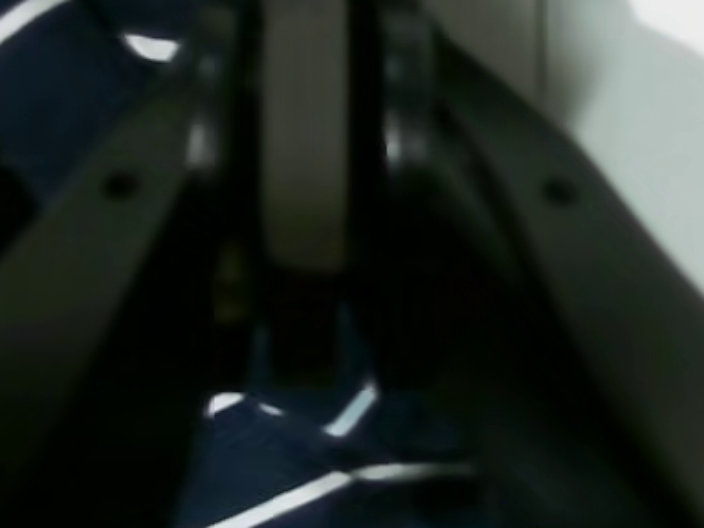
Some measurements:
Query: Depth of point (591, 292) from the viewer in millimetres? A rough figure will do.
Result: About 71mm.
Query: What's the depth of point (640, 149) in this frame in millimetres? A rough figure will do.
Result: About 153mm.
Query: Say the depth of point (598, 81). In millimetres, please. A rough figure will do.
Result: About 151mm.
Query: How far away does point (648, 215) sit from the point where this was shot in millimetres? A rough figure will do.
Result: About 157mm.
